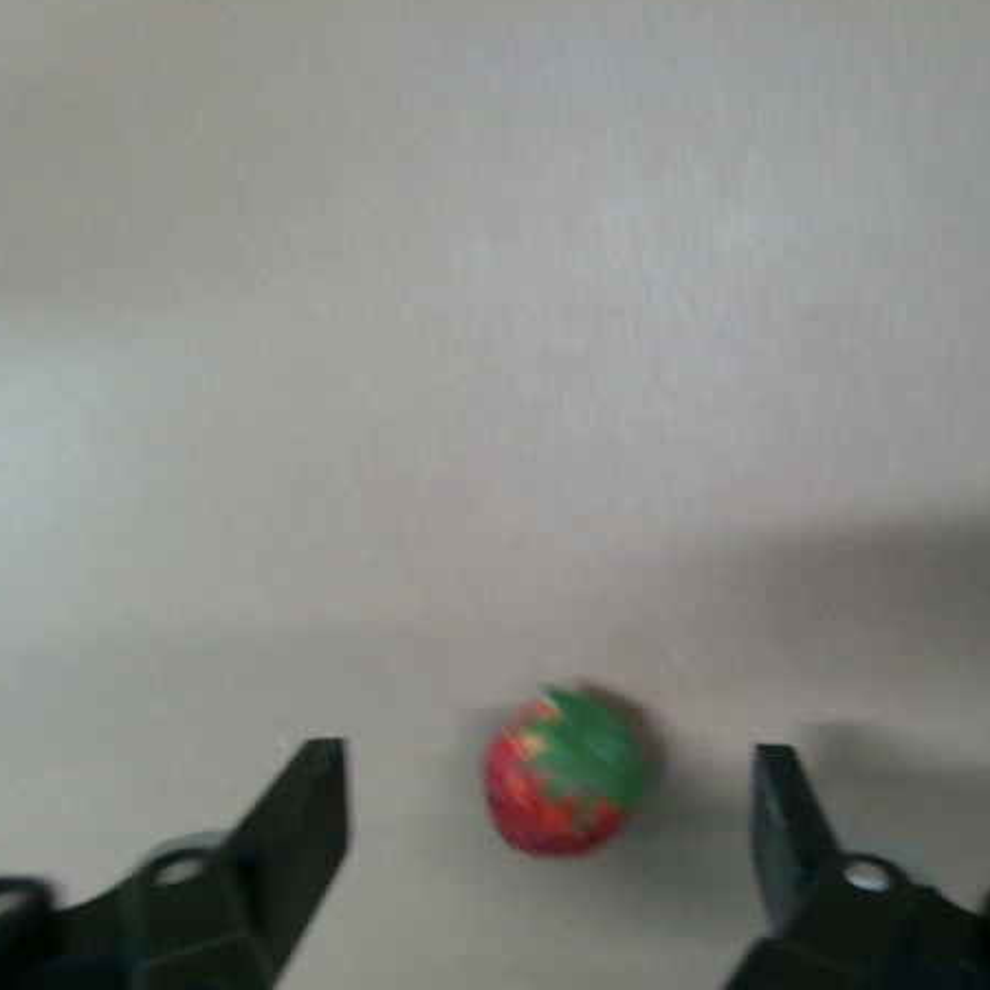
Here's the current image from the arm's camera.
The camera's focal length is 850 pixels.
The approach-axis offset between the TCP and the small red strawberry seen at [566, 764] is 0.8 centimetres.
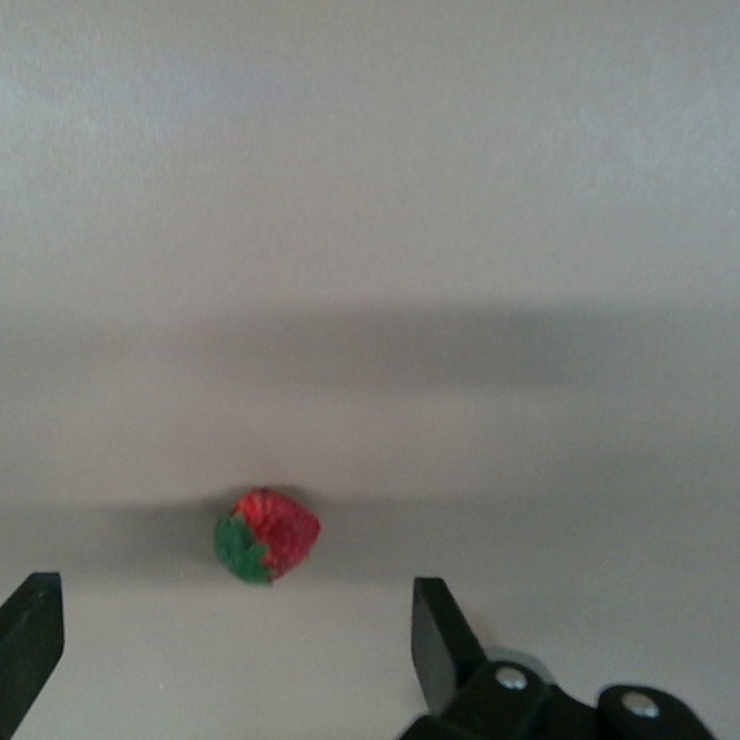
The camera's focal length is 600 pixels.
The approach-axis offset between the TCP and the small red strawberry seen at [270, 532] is 4.0 centimetres.
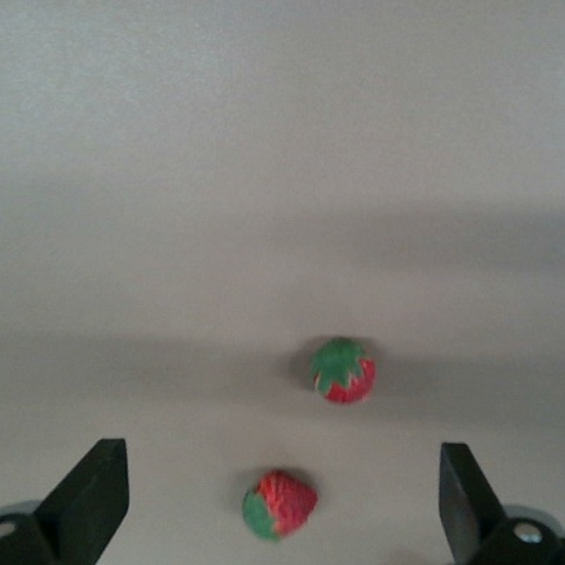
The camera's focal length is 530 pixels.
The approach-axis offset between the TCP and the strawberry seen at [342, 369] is 8.3 centimetres.
